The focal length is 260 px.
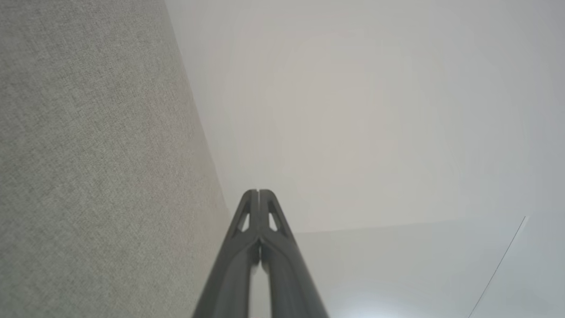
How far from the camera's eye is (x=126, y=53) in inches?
8.67

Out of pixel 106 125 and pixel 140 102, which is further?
pixel 140 102

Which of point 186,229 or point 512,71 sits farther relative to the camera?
point 512,71

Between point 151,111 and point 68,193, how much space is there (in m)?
0.123

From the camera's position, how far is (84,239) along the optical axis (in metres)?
0.154

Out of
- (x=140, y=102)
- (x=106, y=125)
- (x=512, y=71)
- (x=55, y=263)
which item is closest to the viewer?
(x=55, y=263)

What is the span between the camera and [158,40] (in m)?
0.294

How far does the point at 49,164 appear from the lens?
136mm

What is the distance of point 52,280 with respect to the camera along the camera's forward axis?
0.132m

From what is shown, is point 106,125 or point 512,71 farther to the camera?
point 512,71

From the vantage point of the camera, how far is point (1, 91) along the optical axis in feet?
0.370

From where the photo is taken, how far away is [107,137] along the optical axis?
0.182 m

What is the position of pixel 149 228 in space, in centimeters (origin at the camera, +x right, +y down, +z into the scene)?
(-11.6, 6.0, 21.6)

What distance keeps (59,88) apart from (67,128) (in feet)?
0.083

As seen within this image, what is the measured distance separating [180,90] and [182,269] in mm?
223

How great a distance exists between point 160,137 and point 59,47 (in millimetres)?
123

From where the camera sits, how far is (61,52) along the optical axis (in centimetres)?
14.8

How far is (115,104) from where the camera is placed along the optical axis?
0.196m

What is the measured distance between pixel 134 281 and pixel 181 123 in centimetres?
19.0

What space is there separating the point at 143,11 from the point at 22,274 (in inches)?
10.58

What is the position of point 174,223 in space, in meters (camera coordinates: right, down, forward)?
(-0.110, 0.066, 0.257)

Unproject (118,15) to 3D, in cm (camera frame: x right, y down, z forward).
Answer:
(-14.8, -13.0, 21.7)

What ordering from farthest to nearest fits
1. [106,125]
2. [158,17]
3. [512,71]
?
[512,71] > [158,17] > [106,125]
